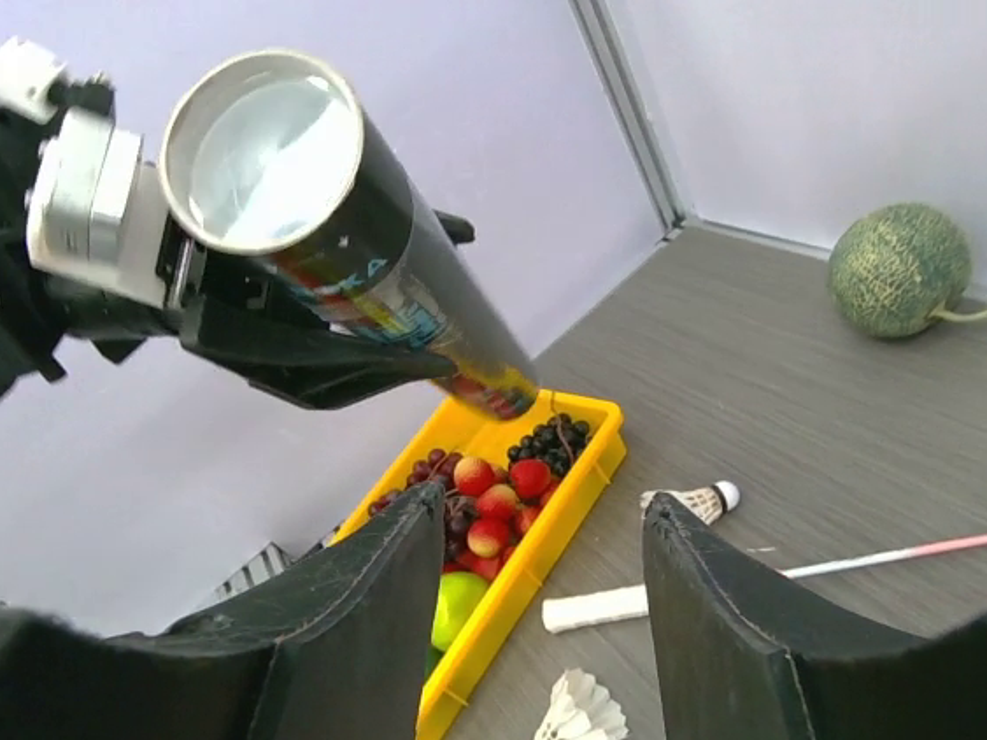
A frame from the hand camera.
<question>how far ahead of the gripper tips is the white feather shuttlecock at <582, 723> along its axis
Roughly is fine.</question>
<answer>It's 7cm.</answer>
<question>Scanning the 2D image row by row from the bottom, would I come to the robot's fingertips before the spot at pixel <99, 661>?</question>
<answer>No.</answer>
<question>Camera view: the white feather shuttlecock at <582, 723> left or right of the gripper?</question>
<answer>Right, that's it.</answer>
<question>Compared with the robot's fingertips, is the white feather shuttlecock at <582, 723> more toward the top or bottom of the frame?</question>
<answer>The white feather shuttlecock at <582, 723> is nearer the bottom of the frame than the robot's fingertips.</answer>
